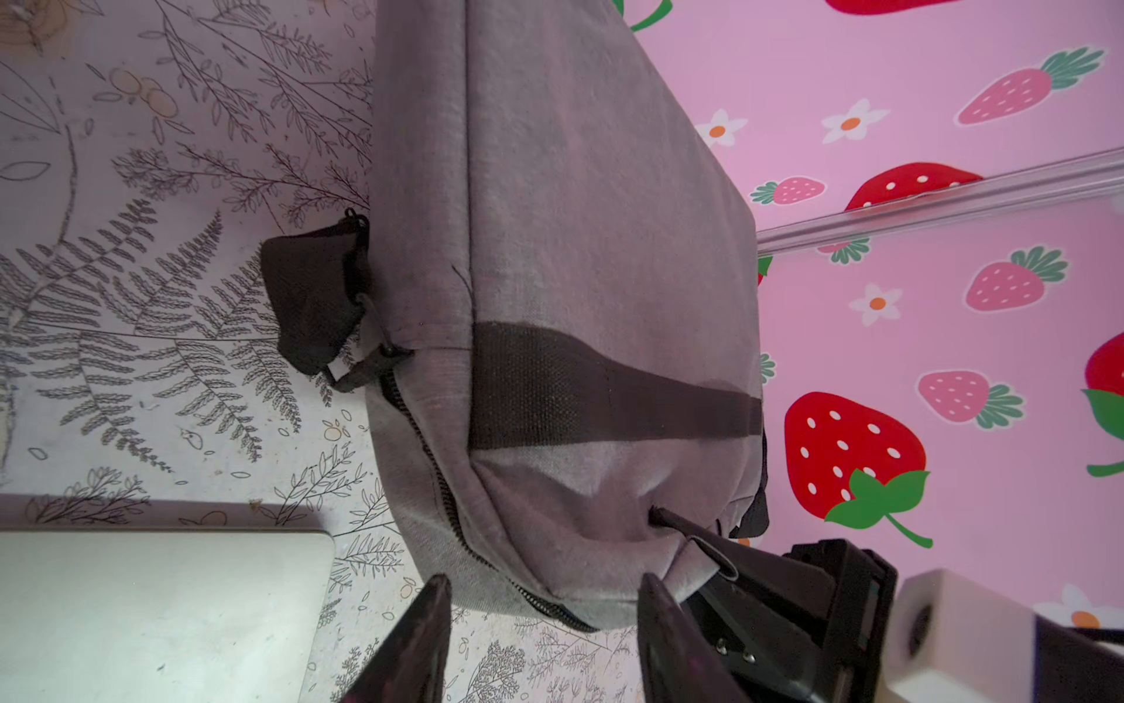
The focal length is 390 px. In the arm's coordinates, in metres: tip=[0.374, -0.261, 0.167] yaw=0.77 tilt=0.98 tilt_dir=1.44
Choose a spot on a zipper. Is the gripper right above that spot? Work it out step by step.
Zipper: pixel (427, 450)
Where the gripper would land: (472, 552)
Error right in the image ≈ -0.005 m
Error up in the image ≈ 0.027 m
Image right, in the arm's axes = (cos(yaw), sin(yaw)) = (cos(0.77), sin(0.77)) = (0.718, 0.696)
Image up, in the arm's axes = (-sin(yaw), cos(yaw)) = (-0.696, 0.718)
Move = error right × image right + error up × image up = -0.005 × (0.718, 0.696) + 0.027 × (-0.696, 0.718) = (-0.022, 0.016) m
New position = tip + move = (0.374, -0.261) + (-0.022, 0.016) = (0.352, -0.245) m
Length of the move = √((-0.022)² + 0.016²) = 0.027 m
Lined up (within 0.02 m)? 0.027 ≥ 0.02, so no
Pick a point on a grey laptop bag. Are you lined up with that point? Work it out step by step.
Grey laptop bag: pixel (577, 211)
Where the gripper would land: (472, 552)
Error right in the image ≈ 0.059 m
Error up in the image ≈ 0.117 m
Image right, in the arm's axes = (cos(yaw), sin(yaw)) = (cos(0.77), sin(0.77)) = (0.718, 0.696)
Image up, in the arm's axes = (-sin(yaw), cos(yaw)) = (-0.696, 0.718)
Move = error right × image right + error up × image up = 0.059 × (0.718, 0.696) + 0.117 × (-0.696, 0.718) = (-0.039, 0.125) m
New position = tip + move = (0.374, -0.261) + (-0.039, 0.125) = (0.335, -0.136) m
Length of the move = √((-0.039)² + 0.125²) = 0.131 m
Lined up (within 0.02 m)? 0.131 ≥ 0.02, so no
